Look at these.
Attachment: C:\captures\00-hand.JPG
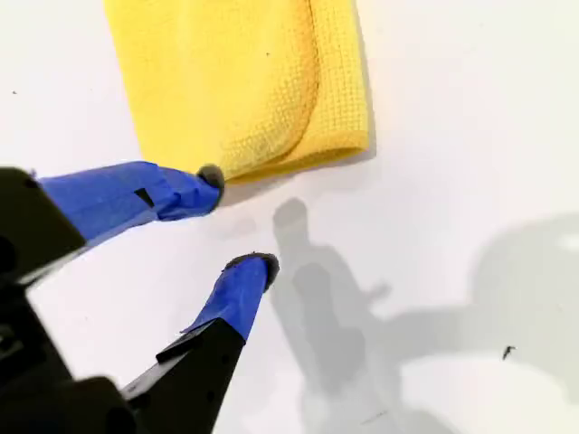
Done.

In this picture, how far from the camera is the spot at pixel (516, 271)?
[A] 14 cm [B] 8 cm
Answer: [A]
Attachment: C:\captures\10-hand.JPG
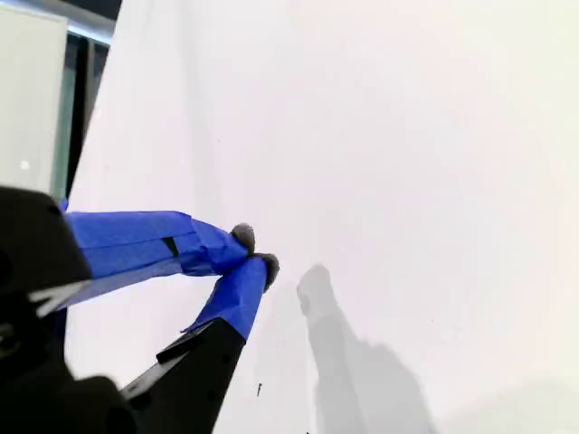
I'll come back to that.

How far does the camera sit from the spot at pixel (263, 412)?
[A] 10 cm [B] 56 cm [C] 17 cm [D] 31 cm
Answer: [C]
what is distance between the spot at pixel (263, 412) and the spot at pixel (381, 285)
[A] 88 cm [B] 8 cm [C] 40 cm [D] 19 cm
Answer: [B]
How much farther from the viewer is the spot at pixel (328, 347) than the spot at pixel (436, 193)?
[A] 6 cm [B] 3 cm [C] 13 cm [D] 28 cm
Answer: [B]
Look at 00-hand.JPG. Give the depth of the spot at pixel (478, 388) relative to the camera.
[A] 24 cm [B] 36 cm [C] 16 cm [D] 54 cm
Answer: [C]
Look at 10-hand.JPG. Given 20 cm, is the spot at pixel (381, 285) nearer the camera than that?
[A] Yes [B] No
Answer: [A]
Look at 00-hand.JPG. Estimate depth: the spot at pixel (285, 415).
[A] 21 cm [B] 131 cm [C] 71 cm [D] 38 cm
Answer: [A]
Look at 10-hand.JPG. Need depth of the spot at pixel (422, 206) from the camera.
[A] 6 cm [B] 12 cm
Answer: [B]
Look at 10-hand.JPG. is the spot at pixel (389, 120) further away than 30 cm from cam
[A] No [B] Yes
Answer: [A]
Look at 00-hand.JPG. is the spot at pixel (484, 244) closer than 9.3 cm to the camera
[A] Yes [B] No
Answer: [B]
